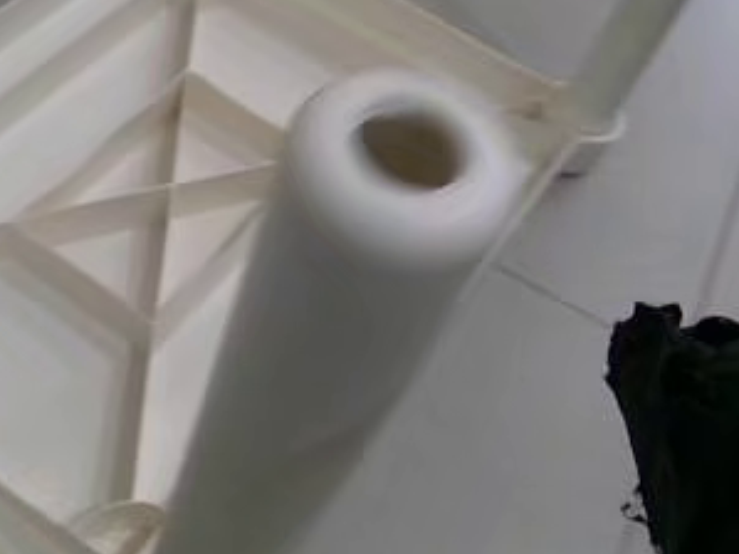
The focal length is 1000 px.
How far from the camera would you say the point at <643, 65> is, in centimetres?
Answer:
66.8 cm.
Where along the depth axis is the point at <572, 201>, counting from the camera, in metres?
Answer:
0.711 m.
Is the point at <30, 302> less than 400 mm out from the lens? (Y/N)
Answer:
N.
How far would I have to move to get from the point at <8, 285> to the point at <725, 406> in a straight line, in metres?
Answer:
0.508 m.
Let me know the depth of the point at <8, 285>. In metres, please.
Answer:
0.542 m.
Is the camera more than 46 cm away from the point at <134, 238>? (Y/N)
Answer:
Y.
